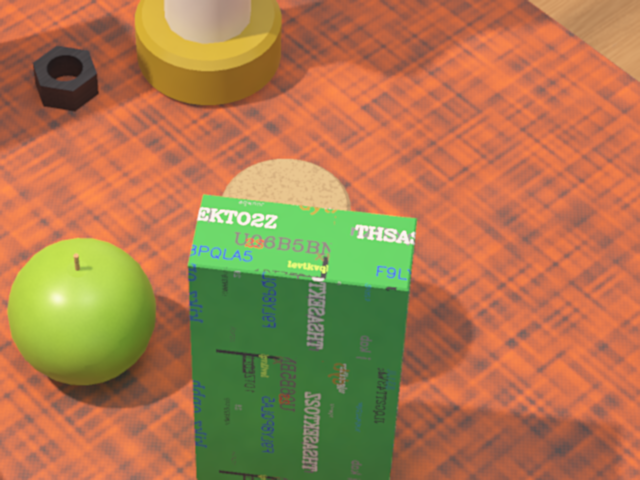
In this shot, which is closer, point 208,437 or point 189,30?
point 208,437

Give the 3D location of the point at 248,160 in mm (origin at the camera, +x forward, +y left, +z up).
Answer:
(1062, 39, 43)

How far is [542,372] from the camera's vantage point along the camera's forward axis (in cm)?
97.6

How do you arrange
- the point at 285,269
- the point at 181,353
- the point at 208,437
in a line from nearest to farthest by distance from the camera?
the point at 285,269 → the point at 208,437 → the point at 181,353

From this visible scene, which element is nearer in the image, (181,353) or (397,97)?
(181,353)

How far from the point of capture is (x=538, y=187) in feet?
3.46

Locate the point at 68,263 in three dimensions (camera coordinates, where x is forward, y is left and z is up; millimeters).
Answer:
(928, 120, -11)

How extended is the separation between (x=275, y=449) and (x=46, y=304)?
0.422 feet

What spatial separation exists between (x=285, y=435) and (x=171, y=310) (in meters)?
0.13

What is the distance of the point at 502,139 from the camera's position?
107.7 centimetres

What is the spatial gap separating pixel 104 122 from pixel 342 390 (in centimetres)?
28.6

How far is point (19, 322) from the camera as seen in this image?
3.046 feet

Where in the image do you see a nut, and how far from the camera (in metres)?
[62,67], 1.092 metres

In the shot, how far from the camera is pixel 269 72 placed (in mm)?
1089

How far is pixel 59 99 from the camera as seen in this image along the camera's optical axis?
1.07 metres

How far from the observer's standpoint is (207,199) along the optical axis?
826 mm

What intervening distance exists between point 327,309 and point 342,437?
0.310 feet

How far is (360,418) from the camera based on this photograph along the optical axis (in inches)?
34.38
